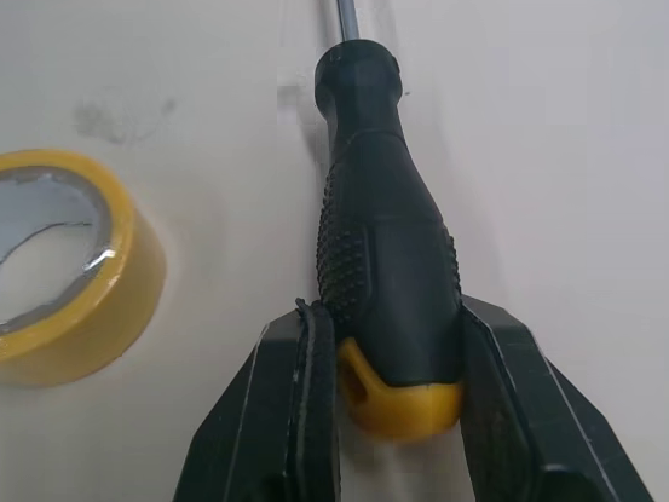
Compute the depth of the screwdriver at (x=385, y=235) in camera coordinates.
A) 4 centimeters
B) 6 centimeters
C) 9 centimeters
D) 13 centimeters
C
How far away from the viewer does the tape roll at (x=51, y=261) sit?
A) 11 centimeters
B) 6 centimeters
A
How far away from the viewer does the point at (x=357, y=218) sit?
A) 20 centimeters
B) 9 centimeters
B
